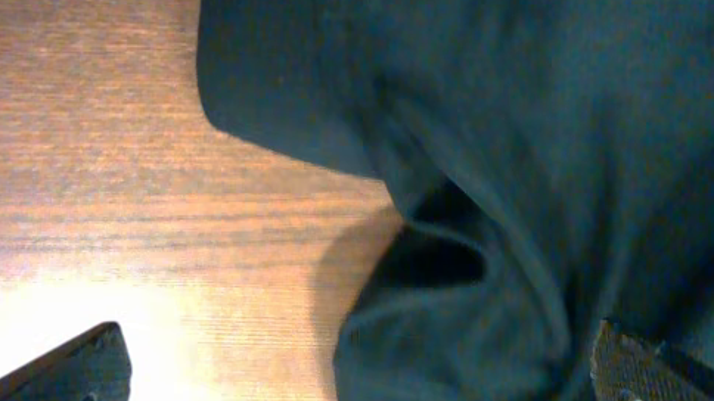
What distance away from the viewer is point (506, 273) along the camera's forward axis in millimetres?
198

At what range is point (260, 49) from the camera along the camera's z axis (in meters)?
0.183

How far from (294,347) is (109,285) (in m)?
0.081

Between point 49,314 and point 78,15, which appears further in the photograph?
point 49,314

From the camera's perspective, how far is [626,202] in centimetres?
19.7

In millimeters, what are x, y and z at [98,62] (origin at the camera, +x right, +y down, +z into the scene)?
(-101, -54, 184)

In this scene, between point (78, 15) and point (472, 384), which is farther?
point (472, 384)

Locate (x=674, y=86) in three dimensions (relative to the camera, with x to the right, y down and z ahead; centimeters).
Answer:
(13.0, -4.7, 19.0)

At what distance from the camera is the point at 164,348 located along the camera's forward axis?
20.6cm

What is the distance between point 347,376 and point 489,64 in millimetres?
141

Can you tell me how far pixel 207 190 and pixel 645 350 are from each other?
160mm

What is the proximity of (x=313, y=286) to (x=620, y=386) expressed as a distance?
0.437 feet

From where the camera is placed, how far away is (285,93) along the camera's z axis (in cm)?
18.6

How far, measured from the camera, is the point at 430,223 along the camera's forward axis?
19.5 cm

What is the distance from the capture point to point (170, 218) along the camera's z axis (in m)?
0.196

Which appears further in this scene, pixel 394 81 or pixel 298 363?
pixel 298 363

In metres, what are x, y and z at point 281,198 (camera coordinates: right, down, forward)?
(-0.031, -0.001, 0.195)

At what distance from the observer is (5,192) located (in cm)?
19.3

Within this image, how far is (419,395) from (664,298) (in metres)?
0.112

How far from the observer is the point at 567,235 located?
0.199m

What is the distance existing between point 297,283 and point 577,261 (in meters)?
0.118
